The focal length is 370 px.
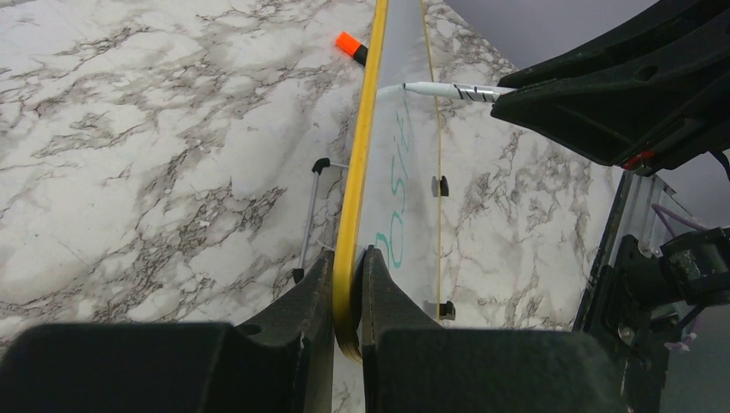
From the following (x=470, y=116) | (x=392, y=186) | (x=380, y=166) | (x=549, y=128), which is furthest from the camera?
(x=470, y=116)

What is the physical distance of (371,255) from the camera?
0.138 m

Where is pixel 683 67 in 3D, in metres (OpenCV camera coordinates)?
(0.140, -0.064, 0.164)

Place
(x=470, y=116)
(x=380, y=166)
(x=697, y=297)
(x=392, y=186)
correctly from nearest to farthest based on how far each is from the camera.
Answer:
(x=380, y=166) → (x=392, y=186) → (x=697, y=297) → (x=470, y=116)

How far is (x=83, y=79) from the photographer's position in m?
0.371

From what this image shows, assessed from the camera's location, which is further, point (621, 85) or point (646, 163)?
point (646, 163)

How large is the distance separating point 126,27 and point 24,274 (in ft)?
0.950

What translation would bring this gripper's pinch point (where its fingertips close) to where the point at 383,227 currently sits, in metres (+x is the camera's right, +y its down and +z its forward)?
(0.014, -0.011, 0.027)

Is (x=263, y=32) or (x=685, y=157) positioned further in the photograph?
(x=263, y=32)

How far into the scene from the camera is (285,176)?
411mm

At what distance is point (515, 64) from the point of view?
0.753 m

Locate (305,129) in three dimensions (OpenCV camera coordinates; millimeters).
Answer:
(-77, -99, 452)

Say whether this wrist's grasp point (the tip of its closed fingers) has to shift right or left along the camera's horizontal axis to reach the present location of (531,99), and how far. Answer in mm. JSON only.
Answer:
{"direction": "right", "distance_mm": 103}

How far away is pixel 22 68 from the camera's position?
0.352m

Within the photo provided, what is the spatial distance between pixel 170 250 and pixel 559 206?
1.764ft

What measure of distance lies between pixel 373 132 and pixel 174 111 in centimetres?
31.7

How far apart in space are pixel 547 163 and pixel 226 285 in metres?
0.535

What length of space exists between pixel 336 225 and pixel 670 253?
43.1 cm

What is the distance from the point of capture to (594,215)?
0.606 m

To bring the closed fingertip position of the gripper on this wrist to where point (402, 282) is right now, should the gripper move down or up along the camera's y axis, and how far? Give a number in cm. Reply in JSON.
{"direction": "down", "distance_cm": 2.2}

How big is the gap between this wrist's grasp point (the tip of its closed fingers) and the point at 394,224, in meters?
0.056

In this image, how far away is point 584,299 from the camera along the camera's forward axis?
0.509m

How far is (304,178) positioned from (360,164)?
281 millimetres

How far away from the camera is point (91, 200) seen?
32.4 cm

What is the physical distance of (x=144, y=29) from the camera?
0.426 metres

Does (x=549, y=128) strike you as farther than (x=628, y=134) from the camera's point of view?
Yes

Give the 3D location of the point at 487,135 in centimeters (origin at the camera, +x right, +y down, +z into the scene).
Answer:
(18.9, -12.0, 58.9)
